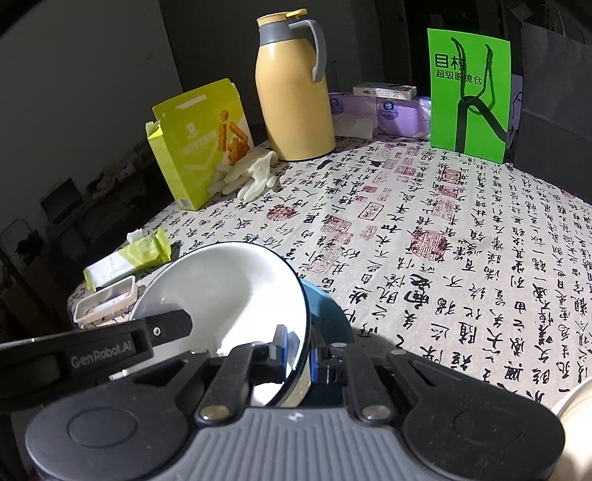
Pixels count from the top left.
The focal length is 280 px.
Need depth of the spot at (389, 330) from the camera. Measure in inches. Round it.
approximately 9 inches
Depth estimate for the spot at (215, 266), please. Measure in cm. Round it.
approximately 17 centimetres
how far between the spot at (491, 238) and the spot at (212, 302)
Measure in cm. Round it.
approximately 34 centimetres
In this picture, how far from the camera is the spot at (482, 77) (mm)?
approximately 346 millimetres
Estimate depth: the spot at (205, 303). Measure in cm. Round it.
approximately 17 centimetres
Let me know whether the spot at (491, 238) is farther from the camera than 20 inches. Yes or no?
no
